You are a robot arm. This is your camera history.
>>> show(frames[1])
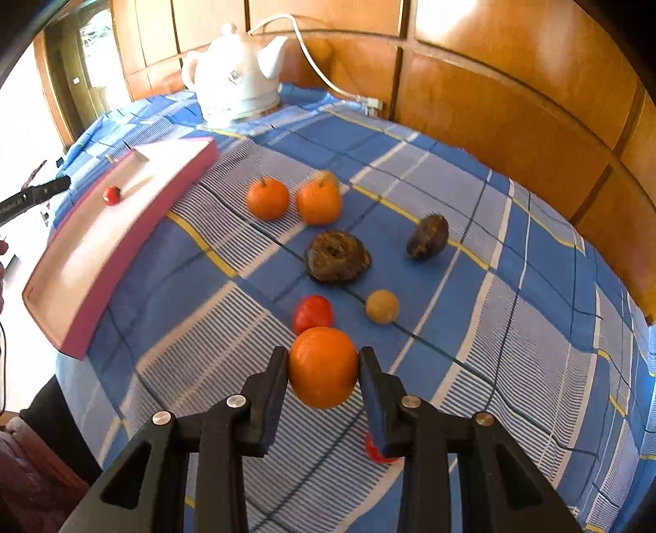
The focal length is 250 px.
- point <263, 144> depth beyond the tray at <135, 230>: 10.7 centimeters
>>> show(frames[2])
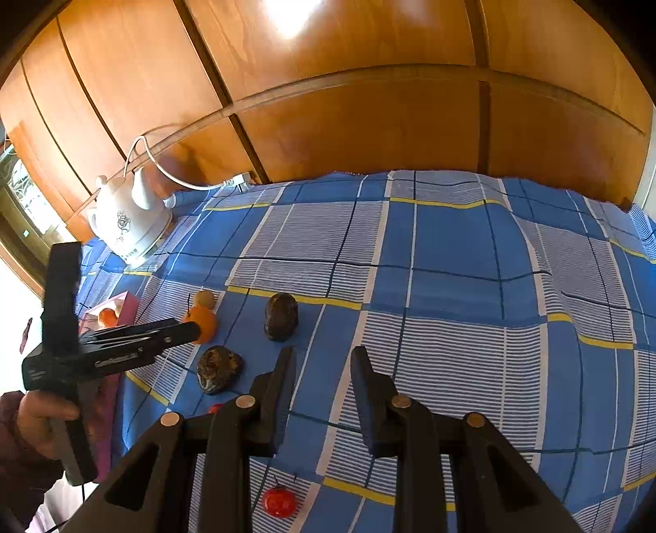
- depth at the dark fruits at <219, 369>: 20.3 centimeters
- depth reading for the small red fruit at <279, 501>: 12.7 centimeters
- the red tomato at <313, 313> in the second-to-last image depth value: 15.8 centimeters
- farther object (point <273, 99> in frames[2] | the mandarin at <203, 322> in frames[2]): Point <273, 99> in frames[2]
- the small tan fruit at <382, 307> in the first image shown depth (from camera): 16.5 centimeters
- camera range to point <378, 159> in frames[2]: 35.0 centimeters
